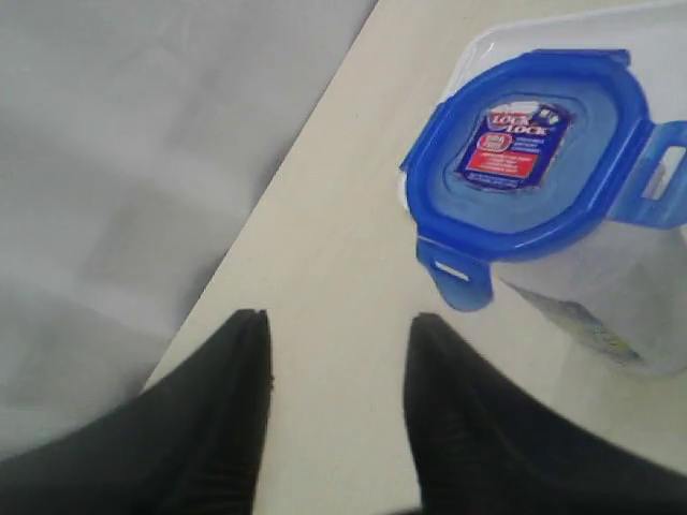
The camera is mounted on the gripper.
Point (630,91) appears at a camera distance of 17.1cm.
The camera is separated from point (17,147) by 47.8cm.
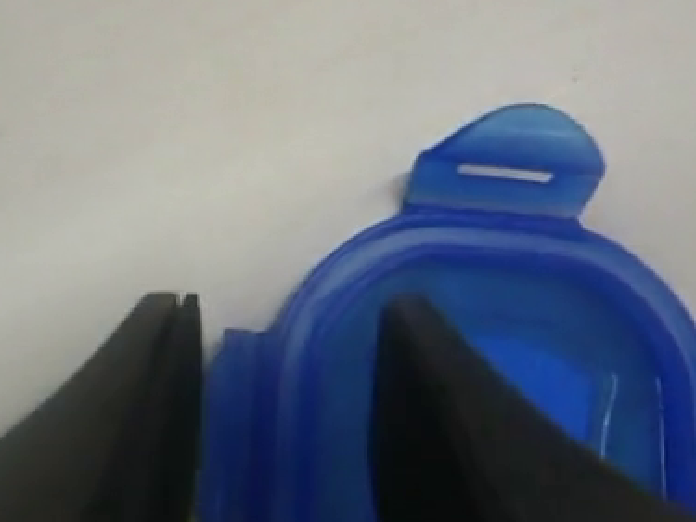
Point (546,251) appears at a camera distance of 16.9cm.
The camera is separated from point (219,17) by 17.2cm.
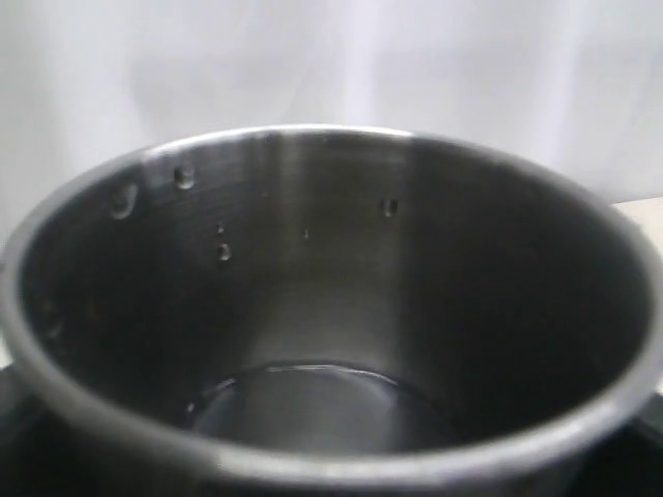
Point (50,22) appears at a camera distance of 24.4cm.
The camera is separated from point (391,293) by 13.7cm.
